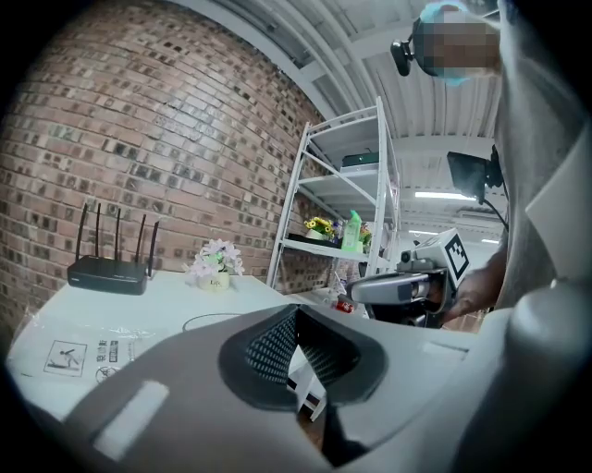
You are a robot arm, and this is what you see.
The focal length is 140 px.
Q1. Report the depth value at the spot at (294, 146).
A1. approximately 970 millimetres

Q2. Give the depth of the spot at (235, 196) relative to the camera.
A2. approximately 703 millimetres

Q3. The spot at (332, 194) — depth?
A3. approximately 1019 millimetres

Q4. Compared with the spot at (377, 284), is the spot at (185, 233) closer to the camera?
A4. no

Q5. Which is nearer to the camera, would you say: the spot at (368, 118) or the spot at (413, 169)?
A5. the spot at (368, 118)

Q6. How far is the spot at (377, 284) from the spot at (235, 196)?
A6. approximately 748 millimetres

